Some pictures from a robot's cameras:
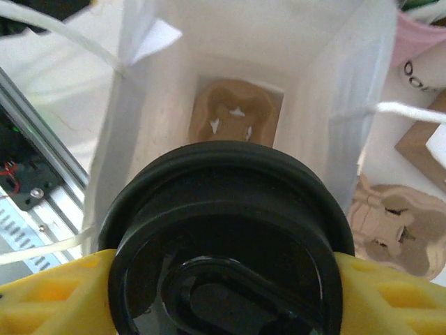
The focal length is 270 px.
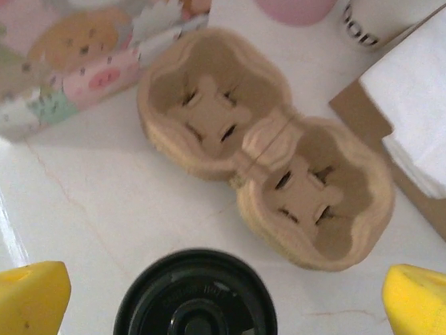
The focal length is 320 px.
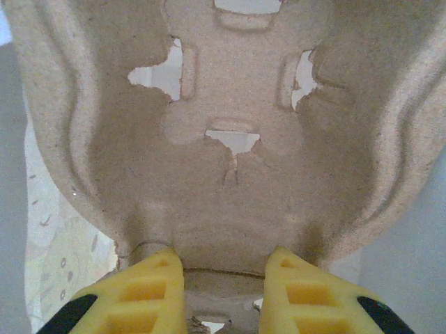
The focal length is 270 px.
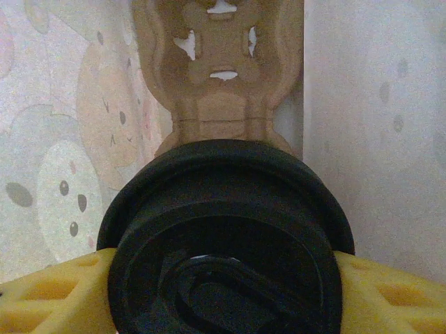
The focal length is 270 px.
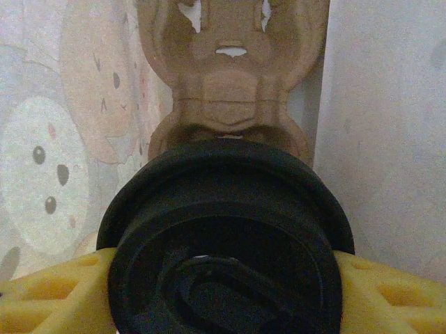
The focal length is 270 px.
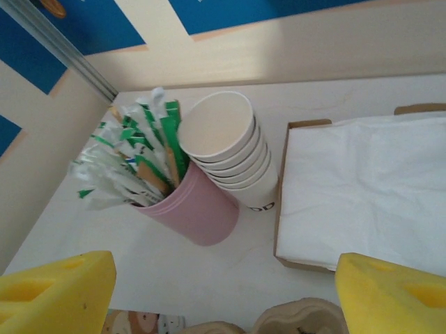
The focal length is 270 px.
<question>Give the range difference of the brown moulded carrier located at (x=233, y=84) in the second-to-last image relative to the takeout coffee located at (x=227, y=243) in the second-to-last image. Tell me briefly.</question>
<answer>I'd say 9.7 centimeters.</answer>
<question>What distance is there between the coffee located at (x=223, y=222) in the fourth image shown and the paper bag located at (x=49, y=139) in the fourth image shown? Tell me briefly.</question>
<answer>7.1 centimeters or so.</answer>
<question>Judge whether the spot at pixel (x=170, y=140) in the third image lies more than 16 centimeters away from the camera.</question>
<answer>no</answer>
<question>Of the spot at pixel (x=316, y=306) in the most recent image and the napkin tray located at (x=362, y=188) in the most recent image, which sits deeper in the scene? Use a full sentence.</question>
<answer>The napkin tray located at (x=362, y=188) in the most recent image is the more distant one.</answer>
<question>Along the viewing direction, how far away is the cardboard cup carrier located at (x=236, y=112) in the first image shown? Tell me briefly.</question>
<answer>That's 37.0 centimeters.</answer>
